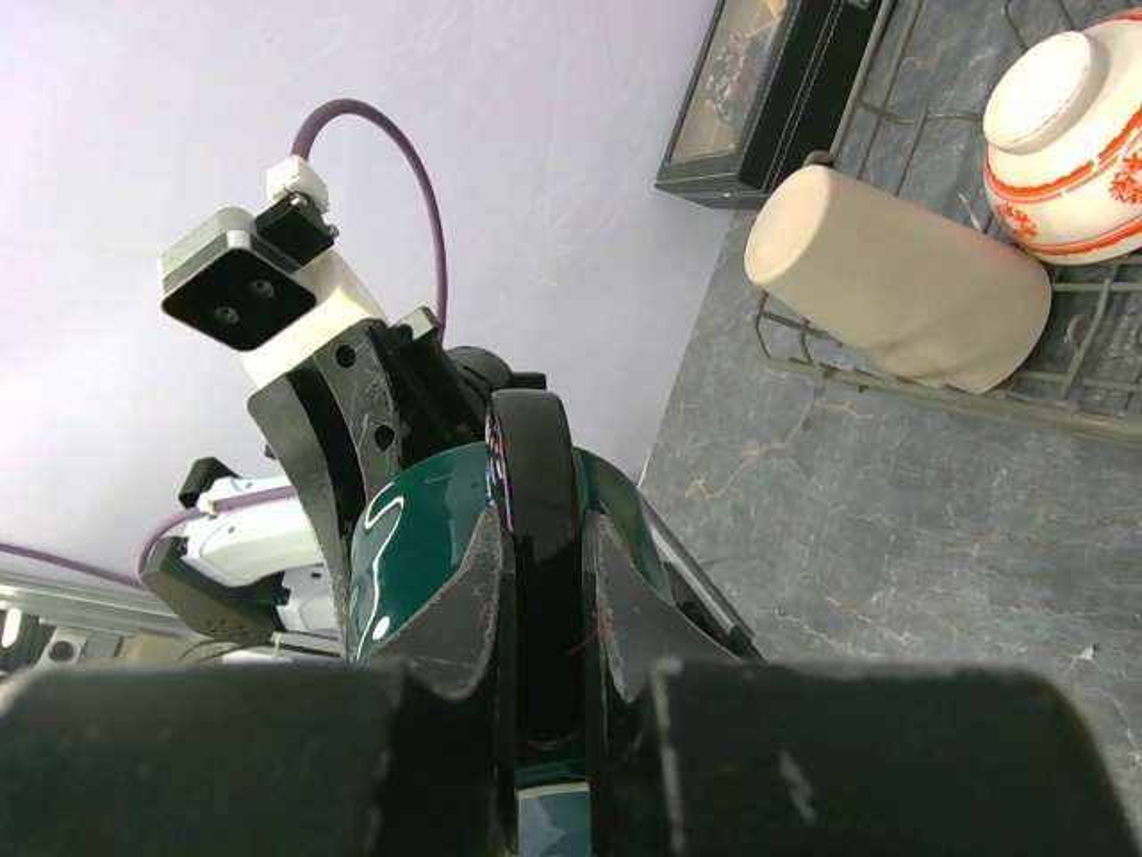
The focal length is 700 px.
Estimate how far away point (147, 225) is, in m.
0.73
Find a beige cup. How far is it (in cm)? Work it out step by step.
Location: (893, 279)
Opposite edges: (753, 224), (1033, 345)
Size in pixels = sqrt((1033 - 753)^2 + (345 - 224)^2) = 305 px
Real size: about 14.6 cm
Depth = focal length * real size / size in pixels = 700 * 14.6 / 305 = 33.5 cm
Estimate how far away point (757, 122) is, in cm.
57.0
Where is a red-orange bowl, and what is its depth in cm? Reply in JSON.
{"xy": [1071, 125], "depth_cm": 28.8}
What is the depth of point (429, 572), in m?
0.16
